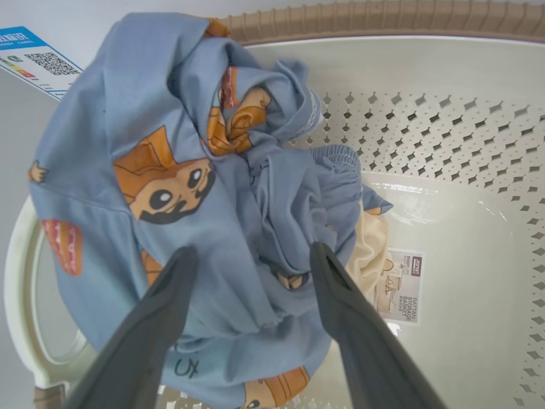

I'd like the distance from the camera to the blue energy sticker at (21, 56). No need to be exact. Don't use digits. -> sixteen centimetres
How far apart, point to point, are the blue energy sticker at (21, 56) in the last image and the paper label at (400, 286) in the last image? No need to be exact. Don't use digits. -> twenty-nine centimetres
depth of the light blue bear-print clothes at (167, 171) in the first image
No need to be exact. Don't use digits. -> eleven centimetres
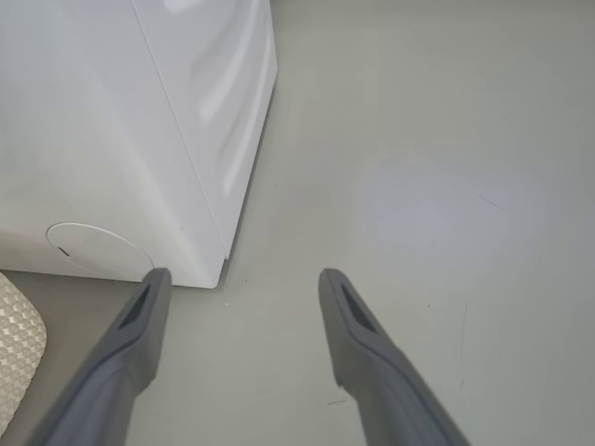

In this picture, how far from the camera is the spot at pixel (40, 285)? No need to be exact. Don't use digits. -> forty centimetres
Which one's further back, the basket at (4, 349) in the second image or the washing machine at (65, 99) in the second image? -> the basket
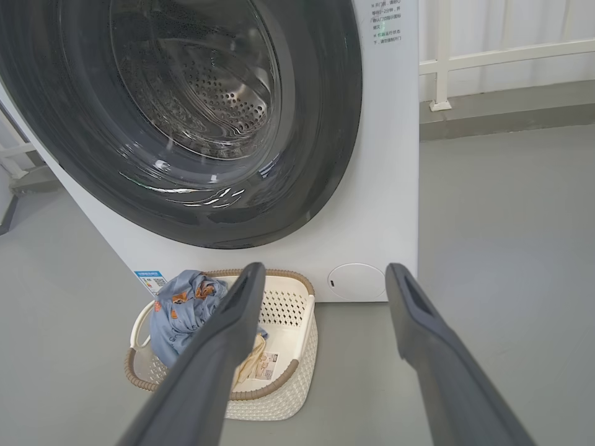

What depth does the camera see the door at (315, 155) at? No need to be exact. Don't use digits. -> thirty-five centimetres
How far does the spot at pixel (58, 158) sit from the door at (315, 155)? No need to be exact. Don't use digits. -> thirty-eight centimetres
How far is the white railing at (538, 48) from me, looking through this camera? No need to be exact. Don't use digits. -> eighty-nine centimetres
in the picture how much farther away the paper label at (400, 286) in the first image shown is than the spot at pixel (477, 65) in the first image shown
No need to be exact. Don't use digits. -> nine centimetres
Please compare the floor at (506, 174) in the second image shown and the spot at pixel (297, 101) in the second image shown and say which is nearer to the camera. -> the floor at (506, 174) in the second image shown
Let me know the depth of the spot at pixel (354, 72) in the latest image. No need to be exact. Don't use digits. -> twenty-eight centimetres
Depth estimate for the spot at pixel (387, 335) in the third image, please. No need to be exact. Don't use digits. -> fifty-two centimetres
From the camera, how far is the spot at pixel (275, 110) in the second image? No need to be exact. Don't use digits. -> fifty-six centimetres
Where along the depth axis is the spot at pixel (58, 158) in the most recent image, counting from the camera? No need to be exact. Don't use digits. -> forty-five centimetres
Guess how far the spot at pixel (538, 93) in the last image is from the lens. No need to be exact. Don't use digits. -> ninety-nine centimetres
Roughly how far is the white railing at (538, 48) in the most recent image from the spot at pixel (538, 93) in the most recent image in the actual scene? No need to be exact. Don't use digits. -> sixteen centimetres
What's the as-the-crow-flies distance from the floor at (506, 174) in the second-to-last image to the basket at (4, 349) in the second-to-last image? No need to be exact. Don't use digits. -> fifty-three centimetres
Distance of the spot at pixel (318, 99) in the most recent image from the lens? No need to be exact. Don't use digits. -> thirty-two centimetres
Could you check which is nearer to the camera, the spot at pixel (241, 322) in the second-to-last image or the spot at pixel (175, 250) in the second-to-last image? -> the spot at pixel (175, 250) in the second-to-last image
